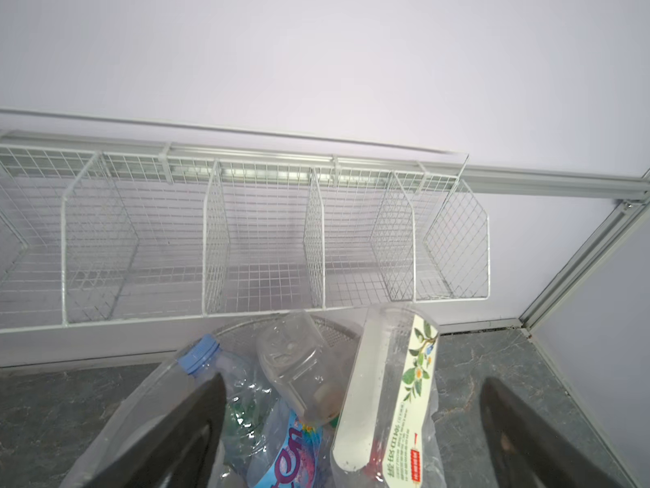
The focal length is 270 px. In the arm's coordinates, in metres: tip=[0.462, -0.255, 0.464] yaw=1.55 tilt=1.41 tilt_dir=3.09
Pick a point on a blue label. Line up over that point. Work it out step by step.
Blue label: at (293, 470)
Where the gripper would land: below the image
Error right in the image ≈ -0.008 m
Error up in the image ≈ 0.038 m
Image right, in the arm's axes = (cos(yaw), sin(yaw)) = (cos(1.55), sin(1.55)) = (0.021, 1.000)
Image up, in the arm's axes = (-sin(yaw), cos(yaw)) = (-1.000, 0.021)
Move = error right × image right + error up × image up = -0.008 × (0.021, 1.000) + 0.038 × (-1.000, 0.021) = (-0.038, -0.007) m
New position = tip + move = (0.462, -0.255) + (-0.038, -0.007) = (0.424, -0.262) m
Distance to move = √((-0.038)² + (-0.007)²) = 0.039 m
Lined up to begin with (within 0.02 m)? 0.039 ≥ 0.02, so no
